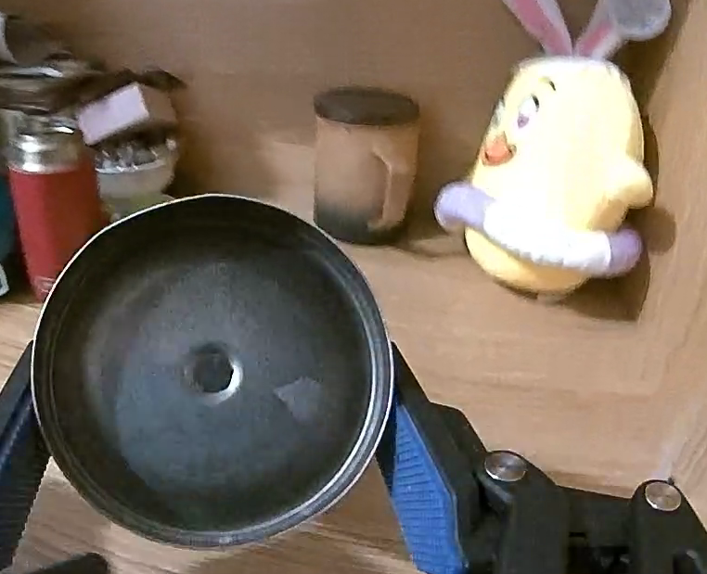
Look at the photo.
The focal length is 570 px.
Judging by eye, the surface at (146, 131) is 49.2 centimeters from the camera.
The surface at (623, 491) has a depth from the camera of 27.9 centimeters.
Measured point to point, the surface at (555, 101) and the surface at (146, 131) are 36.0 centimeters apart.
